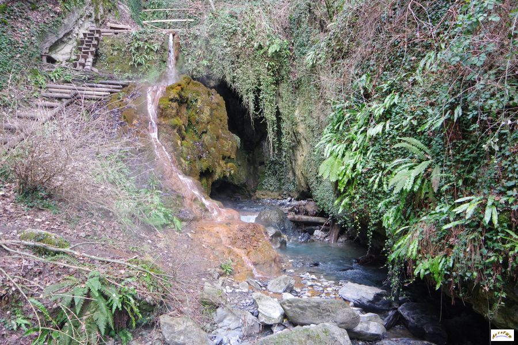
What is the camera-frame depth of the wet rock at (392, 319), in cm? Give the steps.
Edge pixels: (398, 311), (385, 328)
True span across the view ≈ 36.0 cm
Span in pixels = √((398 − 385)² + (328 − 311)²) = 21 px
Focal length ≈ 330 px
Distance from the camera = focal length × true span ÷ span in pixels = 330 × 36.0 ÷ 21 = 565.7 cm
